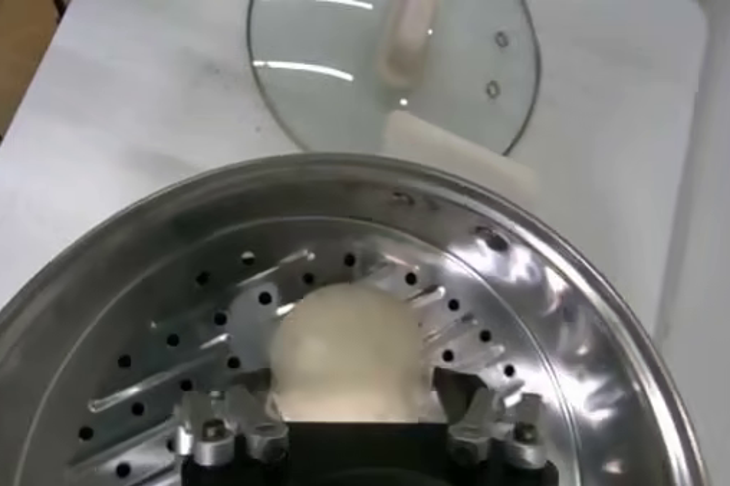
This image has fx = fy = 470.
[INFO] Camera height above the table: 39.3 cm
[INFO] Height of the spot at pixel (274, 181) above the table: 21.1 cm
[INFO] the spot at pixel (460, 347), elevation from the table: 15.3 cm
